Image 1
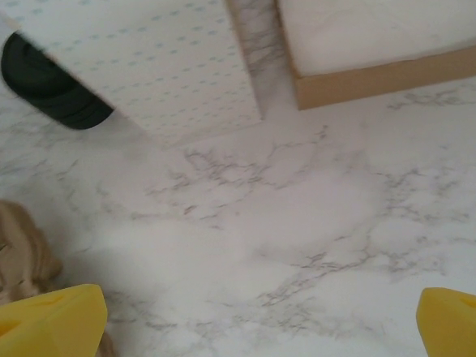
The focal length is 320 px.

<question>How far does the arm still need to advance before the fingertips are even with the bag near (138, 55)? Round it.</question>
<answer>Approximately 6in.</answer>
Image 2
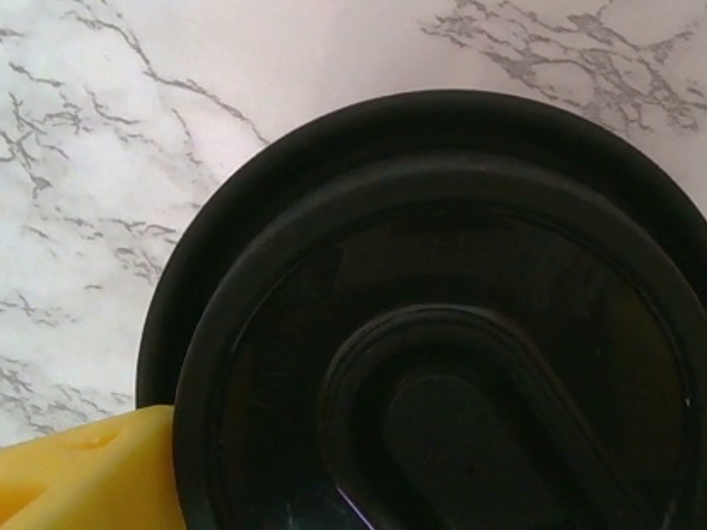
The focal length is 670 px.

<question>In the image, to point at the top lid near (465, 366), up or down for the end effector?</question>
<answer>Up.</answer>
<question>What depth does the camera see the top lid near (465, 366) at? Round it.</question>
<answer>Approximately 4in.</answer>
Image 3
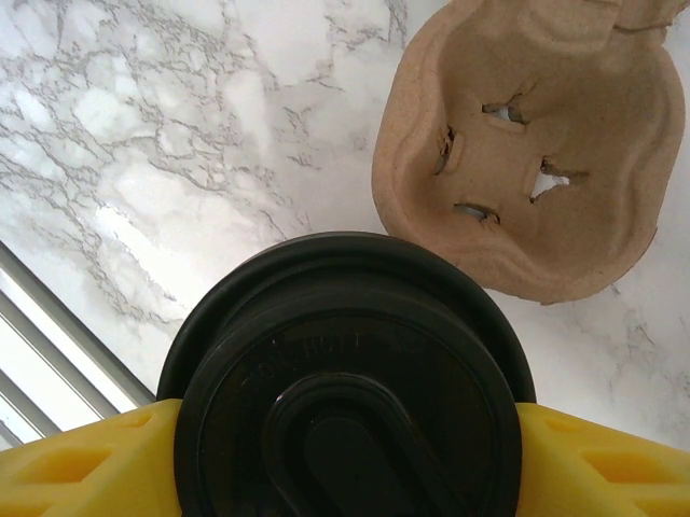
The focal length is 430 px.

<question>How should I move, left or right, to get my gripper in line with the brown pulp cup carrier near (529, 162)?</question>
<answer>Right.</answer>
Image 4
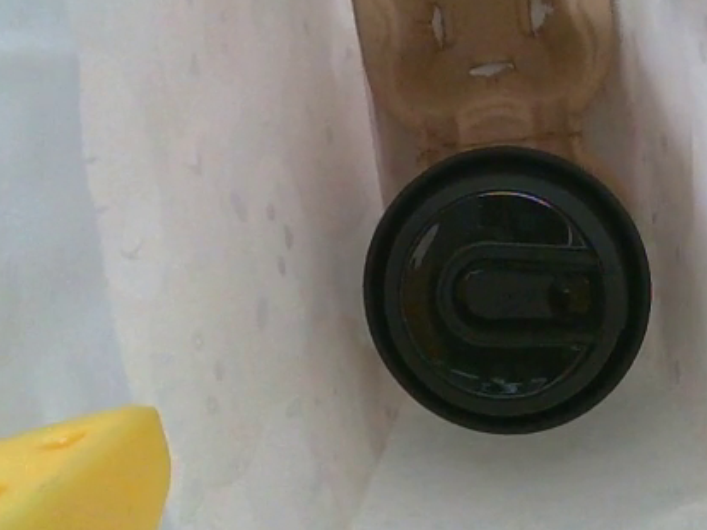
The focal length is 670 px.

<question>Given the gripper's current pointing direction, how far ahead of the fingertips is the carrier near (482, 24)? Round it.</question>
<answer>Approximately 10in.</answer>
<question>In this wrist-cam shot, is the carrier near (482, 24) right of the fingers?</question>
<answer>Yes.</answer>
